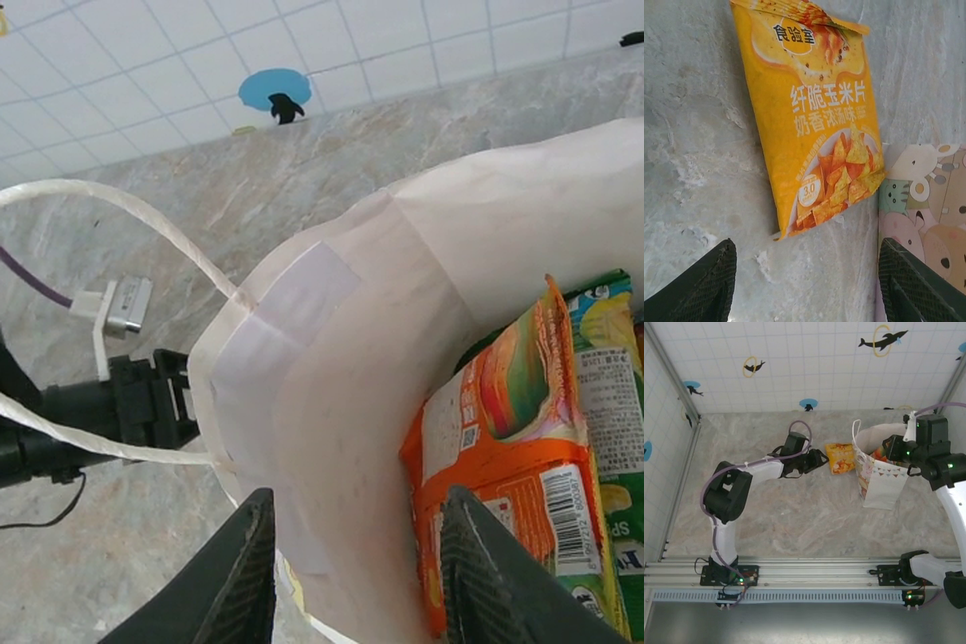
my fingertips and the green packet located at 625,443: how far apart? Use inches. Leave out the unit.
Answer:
6.7
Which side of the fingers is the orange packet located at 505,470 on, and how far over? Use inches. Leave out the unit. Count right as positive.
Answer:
+2.4
